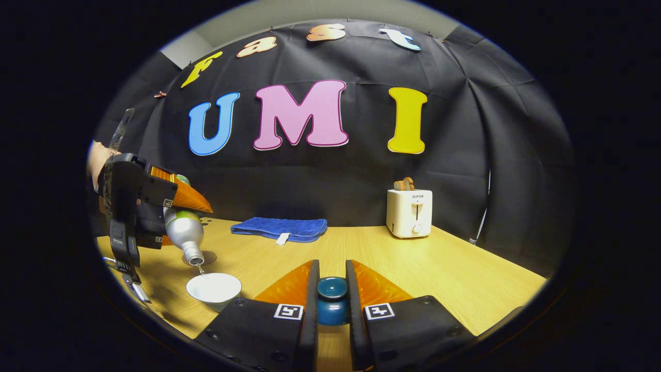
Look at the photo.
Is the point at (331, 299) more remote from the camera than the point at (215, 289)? No
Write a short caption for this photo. Two grippers working at a table
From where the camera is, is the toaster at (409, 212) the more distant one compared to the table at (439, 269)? Yes
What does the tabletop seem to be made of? Wood, or something wood-look
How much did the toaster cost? The photo doesn't show what the toaster cost.
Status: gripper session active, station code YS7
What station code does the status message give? YS7
